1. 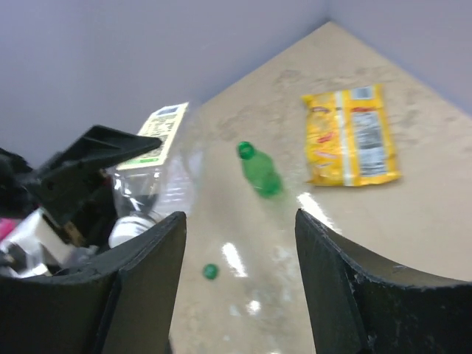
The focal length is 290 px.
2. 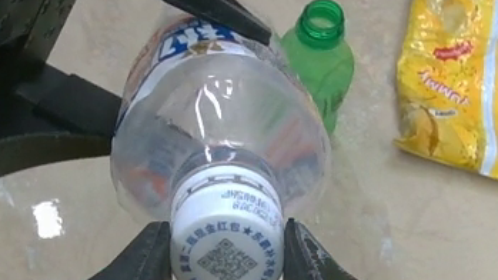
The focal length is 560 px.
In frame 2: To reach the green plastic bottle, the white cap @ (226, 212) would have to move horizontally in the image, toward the right.
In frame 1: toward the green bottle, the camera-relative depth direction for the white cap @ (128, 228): farther
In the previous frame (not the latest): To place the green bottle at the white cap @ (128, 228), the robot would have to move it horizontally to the left in the image.
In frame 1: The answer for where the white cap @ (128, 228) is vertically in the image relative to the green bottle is down.
